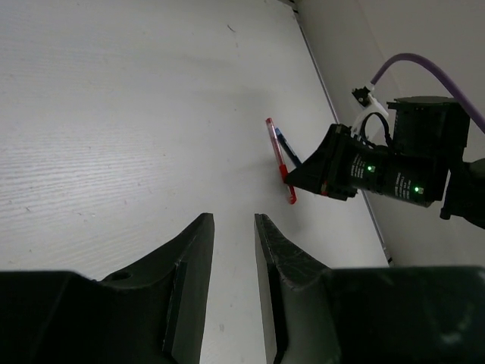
Lateral shift needed to align the end effector with the dark blue pen? Give it in cm.
Just about 7.2 cm right.
Given the gripper's current pointing direction, how far ahead of the fingertips is the dark blue pen? Give it in cm.
About 30.3 cm along the axis.
